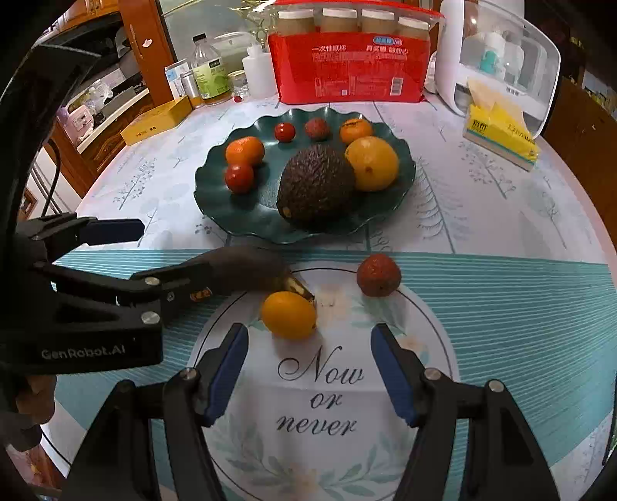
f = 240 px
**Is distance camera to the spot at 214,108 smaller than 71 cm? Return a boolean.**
true

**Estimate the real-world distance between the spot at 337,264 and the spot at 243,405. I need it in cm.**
13.1 cm

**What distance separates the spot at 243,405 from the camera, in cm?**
14.1 cm

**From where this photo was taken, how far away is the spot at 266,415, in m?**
0.136 m

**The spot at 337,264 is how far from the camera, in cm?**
19.0 cm

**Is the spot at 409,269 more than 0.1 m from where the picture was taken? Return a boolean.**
true

